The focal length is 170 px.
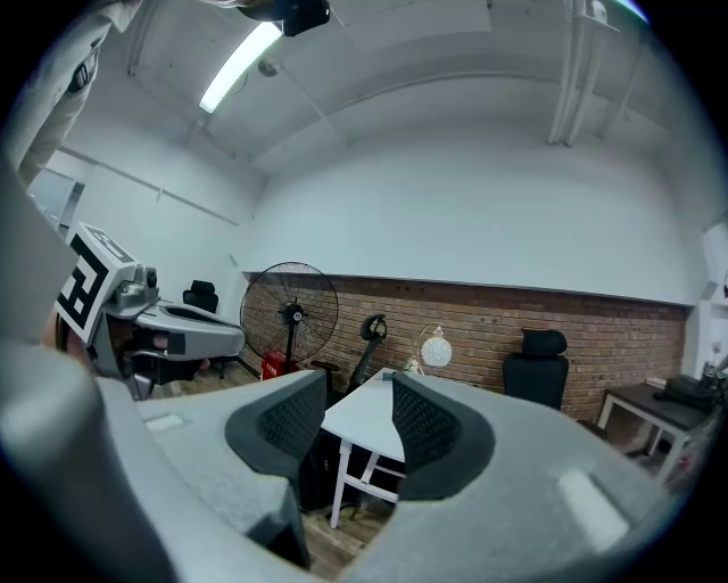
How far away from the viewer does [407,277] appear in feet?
3.949

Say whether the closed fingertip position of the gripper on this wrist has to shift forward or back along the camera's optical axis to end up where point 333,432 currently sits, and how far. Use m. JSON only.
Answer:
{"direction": "forward", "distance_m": 0.374}

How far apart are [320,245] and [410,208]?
0.894 metres

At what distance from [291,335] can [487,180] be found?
197.1 centimetres

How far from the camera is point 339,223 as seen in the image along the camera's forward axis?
1.567m

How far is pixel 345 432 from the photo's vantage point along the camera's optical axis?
483mm

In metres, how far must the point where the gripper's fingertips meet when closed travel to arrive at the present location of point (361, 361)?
0.820

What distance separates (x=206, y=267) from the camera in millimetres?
1950

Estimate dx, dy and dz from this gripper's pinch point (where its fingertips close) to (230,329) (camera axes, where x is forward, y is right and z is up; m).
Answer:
(0.033, -0.120, 0.014)

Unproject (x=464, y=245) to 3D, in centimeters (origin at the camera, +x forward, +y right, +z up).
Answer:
(105.5, 69.6, 29.9)

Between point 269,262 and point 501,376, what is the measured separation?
8.401 feet

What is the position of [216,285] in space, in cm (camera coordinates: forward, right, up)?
(211.1, -215.4, 6.0)

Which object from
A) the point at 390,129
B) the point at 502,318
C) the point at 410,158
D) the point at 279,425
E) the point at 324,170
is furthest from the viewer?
the point at 324,170

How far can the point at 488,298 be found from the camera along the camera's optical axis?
41.33 inches

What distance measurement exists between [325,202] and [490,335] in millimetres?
1915

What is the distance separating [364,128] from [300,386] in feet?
7.707

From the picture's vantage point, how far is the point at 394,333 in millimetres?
1318

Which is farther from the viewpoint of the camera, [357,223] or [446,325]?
[357,223]

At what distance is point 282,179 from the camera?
226.8 cm

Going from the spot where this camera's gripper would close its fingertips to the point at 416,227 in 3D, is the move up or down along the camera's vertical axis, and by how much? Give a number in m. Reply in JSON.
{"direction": "up", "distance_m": 0.521}

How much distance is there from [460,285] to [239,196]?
3182 millimetres

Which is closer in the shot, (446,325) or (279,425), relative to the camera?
(279,425)

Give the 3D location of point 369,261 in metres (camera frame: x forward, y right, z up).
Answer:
(1.363, 0.054, 0.223)

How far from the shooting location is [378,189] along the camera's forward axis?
1.434 metres

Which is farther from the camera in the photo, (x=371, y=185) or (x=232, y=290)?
(x=232, y=290)

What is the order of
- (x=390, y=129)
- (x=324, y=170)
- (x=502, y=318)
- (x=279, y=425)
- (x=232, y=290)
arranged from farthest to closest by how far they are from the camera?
(x=232, y=290), (x=324, y=170), (x=390, y=129), (x=502, y=318), (x=279, y=425)

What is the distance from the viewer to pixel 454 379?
1.057 meters
